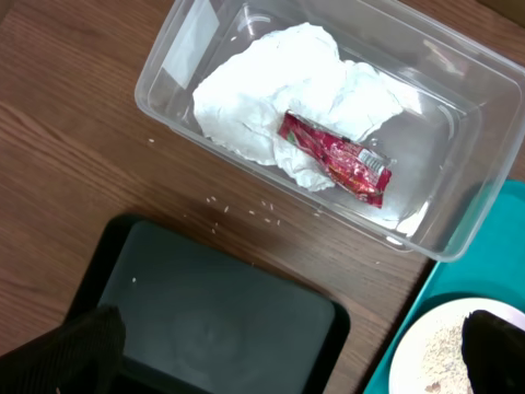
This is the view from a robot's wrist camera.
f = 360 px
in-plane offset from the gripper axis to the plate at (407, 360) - 12.3 cm to the right / 26.1 cm down
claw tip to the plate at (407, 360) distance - 35.2 cm
